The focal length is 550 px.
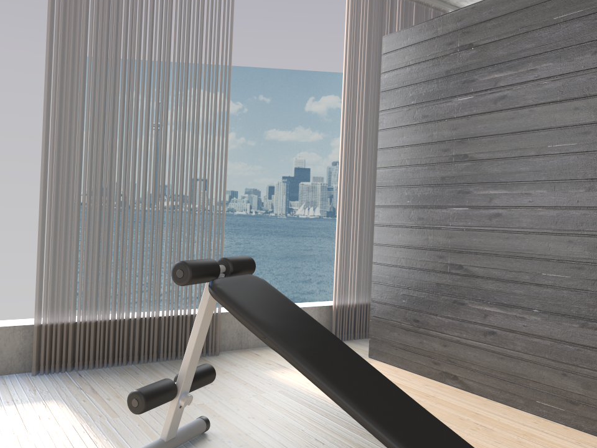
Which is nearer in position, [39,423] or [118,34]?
[39,423]

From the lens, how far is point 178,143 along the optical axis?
11.1 ft

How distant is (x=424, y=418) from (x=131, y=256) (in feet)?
6.84

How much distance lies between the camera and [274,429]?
93.0 inches

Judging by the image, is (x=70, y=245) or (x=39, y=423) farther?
(x=70, y=245)

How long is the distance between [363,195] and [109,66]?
6.70 feet

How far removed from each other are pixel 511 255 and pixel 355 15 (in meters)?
2.29

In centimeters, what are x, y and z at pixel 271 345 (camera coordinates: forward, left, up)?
(170, 8, -37)

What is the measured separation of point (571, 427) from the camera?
2.54 metres

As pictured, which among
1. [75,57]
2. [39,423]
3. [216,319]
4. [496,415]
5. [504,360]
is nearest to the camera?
[39,423]

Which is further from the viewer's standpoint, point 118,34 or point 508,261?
point 118,34

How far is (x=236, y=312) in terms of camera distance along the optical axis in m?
1.75

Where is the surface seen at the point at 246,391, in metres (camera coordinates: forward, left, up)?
(2.86, 0.27, -0.87)

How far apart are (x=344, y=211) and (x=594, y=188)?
6.38 ft

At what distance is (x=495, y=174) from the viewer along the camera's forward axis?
2.92 metres

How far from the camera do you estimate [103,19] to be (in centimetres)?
313

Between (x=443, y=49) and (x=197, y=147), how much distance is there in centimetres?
160

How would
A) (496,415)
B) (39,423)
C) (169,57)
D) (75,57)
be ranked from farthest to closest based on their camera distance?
(169,57) → (75,57) → (496,415) → (39,423)

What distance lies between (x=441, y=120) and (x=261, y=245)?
29753 millimetres

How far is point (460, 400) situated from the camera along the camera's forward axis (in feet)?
9.38

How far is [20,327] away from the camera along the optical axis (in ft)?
9.81

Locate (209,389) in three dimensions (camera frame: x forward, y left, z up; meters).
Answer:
(2.86, 0.46, -0.86)

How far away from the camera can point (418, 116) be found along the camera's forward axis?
11.1 feet
